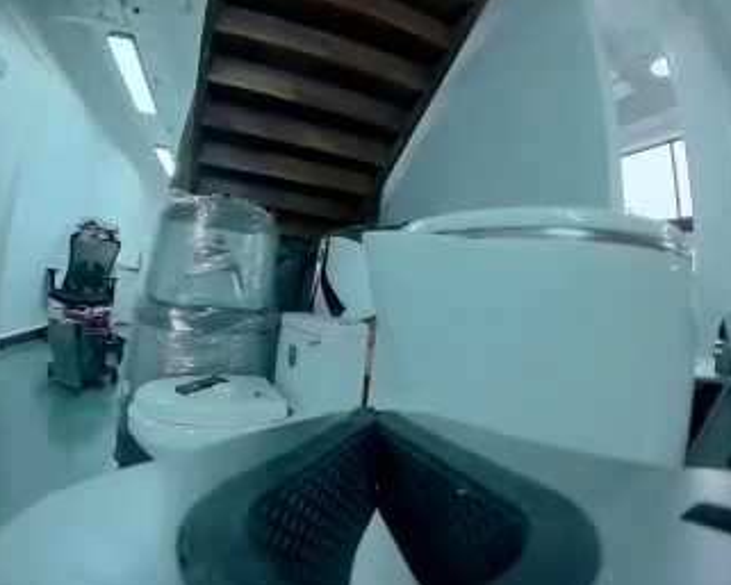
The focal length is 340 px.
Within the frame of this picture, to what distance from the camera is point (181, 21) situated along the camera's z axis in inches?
68.44

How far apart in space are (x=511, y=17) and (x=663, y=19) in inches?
36.25

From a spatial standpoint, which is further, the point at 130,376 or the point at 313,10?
the point at 313,10

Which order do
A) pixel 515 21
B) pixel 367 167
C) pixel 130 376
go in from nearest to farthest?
pixel 130 376 < pixel 515 21 < pixel 367 167

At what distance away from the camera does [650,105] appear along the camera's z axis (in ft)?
7.459

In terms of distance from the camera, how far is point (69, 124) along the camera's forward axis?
233.0cm

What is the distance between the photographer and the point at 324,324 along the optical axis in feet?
3.466

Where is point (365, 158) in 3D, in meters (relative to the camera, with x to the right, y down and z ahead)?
(-0.003, -0.872, 2.115)

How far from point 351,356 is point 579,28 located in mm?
1507

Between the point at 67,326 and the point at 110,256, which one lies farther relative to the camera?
the point at 110,256

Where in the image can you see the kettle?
[536, 326]

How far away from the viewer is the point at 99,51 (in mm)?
2066

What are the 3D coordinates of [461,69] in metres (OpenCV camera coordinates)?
(0.572, -1.314, 1.726)

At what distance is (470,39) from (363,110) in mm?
782

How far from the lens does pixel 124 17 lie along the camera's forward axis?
159.0 cm

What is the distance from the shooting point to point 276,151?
6.868 ft

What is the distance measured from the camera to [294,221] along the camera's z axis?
2495mm

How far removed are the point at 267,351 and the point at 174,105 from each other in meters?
3.142
